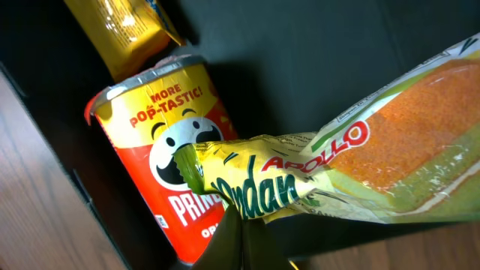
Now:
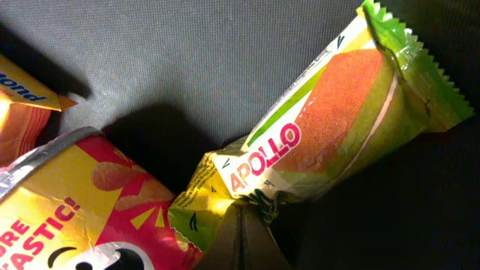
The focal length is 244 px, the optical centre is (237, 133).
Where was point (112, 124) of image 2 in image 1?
hidden
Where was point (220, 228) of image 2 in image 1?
on the gripper
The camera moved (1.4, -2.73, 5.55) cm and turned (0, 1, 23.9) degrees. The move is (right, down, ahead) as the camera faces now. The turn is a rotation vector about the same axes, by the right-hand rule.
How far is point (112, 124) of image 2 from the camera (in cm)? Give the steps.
Match in image 1: hidden, so can't triangulate
Estimated depth ≈ 11.5 cm
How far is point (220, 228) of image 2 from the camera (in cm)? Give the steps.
Match in image 1: it moves with the camera, so can't triangulate
Estimated depth ≈ 7.6 cm
